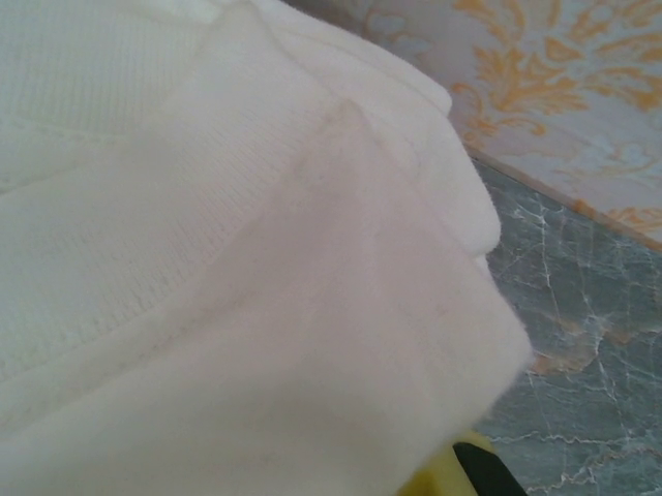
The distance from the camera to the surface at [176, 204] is 3.8 inches.
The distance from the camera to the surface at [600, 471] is 4.5 inches.
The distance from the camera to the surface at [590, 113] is 4.5 inches.
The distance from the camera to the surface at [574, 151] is 5.0 inches.
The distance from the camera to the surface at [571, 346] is 4.8 inches.
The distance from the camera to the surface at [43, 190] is 3.8 inches.
